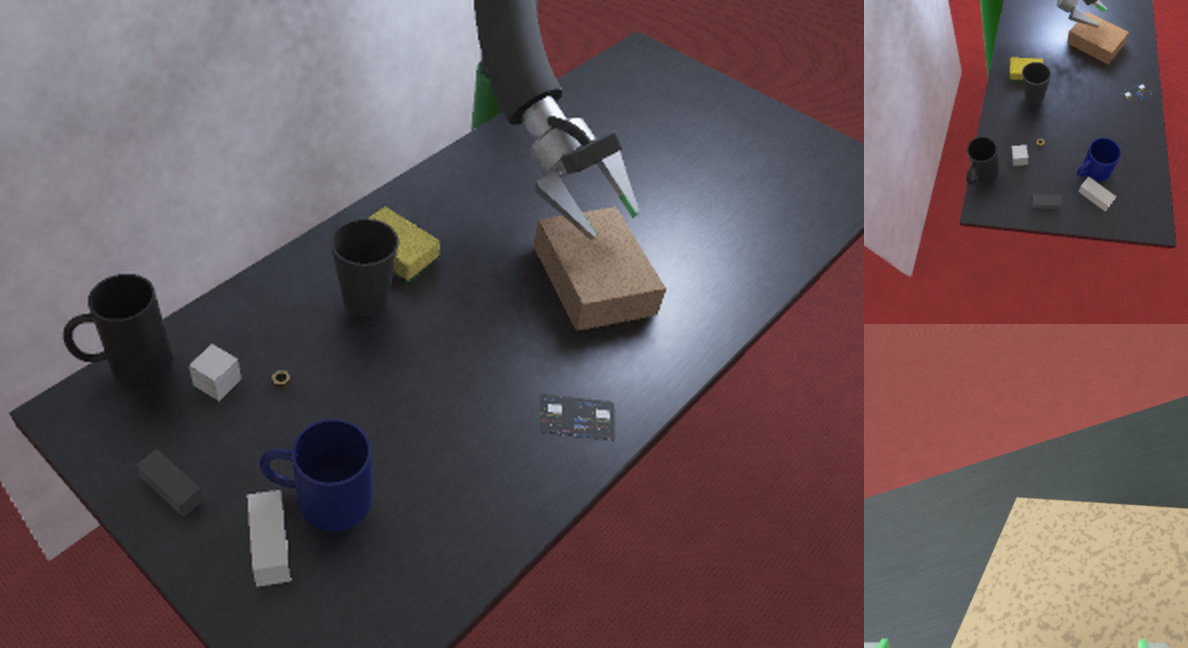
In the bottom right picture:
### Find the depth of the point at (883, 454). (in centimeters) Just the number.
194.1

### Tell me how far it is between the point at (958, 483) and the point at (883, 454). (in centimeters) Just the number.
181.1

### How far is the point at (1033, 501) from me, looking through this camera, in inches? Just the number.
6.8

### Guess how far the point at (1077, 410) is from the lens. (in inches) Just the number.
70.6

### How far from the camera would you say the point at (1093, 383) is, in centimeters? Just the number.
194.0

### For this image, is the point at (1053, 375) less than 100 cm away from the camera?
no

